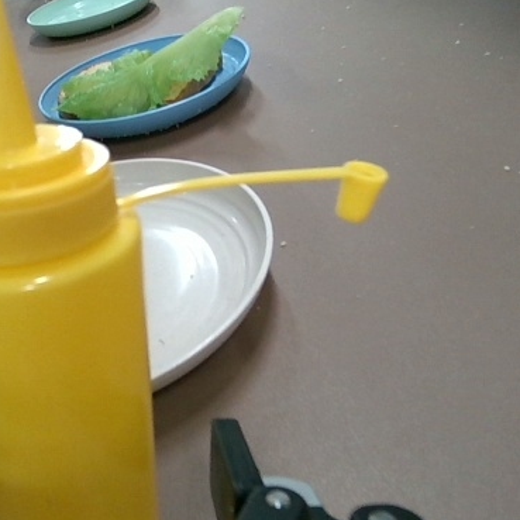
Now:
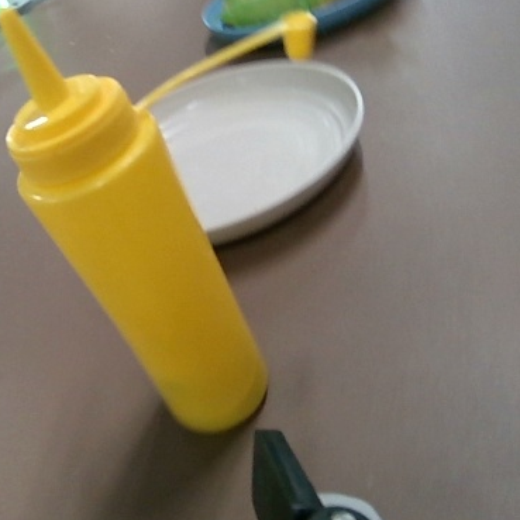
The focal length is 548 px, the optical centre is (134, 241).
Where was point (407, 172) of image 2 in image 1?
[328, 285]
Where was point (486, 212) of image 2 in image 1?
[435, 330]
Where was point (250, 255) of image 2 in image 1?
[174, 411]
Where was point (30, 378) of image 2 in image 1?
out of view
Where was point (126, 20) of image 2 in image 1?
out of view
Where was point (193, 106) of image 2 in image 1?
hidden
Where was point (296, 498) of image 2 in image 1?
on the gripper
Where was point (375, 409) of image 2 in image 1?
out of view
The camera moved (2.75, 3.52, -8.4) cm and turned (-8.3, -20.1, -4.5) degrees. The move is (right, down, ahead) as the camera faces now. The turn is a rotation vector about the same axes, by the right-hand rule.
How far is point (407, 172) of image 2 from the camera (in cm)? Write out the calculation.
Same point in image 1: (328, 285)
Lens distortion: small
Corrected for the turn = (328, 285) rotated by (8.3, 20.1, 4.5) degrees = (584, 233)
Shift in x = 584 − 407 = 177 px
Pixels from centre = 584 − 134 = 450 px
Depth = (focal length × move right − pixels from centre × move ahead) / shift = (548 × 2.75 − 450 × (-8.4)) / 177 = (1507 − (-3780)) / 177 = 5287 / 177 = 29.9 cm
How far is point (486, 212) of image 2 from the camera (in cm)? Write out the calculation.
Same point in image 1: (435, 330)
Lens distortion: small
Corrected for the turn = (435, 330) rotated by (8.3, 20.1, 4.5) degrees = (742, 304)
Shift in x = 742 − 486 = 256 px
Pixels from centre = 742 − 134 = 608 px
Depth = (focal length × move right − pixels from centre × move ahead) / shift = (548 × 2.75 − 608 × (-8.4)) / 256 = (1507 − (-5107.2)) / 256 = 6614.2 / 256 = 25.8 cm
